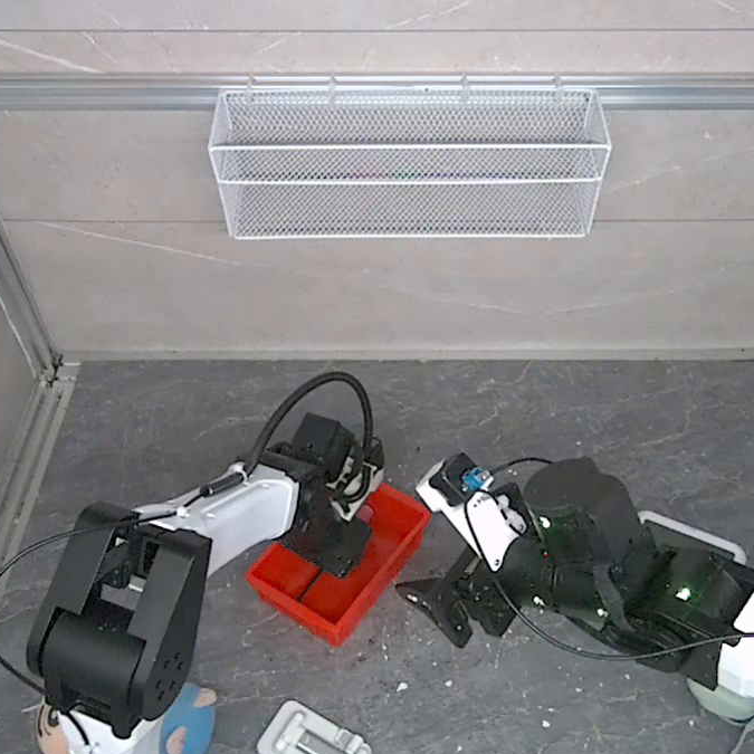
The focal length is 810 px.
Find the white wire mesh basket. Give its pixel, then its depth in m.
(273, 170), 0.907 m
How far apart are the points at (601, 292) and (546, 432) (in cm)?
22.7
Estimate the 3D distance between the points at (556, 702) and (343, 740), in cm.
23.9
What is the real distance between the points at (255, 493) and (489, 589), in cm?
20.8
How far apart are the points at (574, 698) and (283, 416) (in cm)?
45.4
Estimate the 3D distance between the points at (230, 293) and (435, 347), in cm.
32.2
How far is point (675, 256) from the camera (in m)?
1.13
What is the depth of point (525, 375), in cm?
121.9
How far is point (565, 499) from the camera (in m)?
0.56
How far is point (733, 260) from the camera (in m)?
1.14
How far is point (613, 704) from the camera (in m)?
0.90
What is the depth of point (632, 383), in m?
1.21
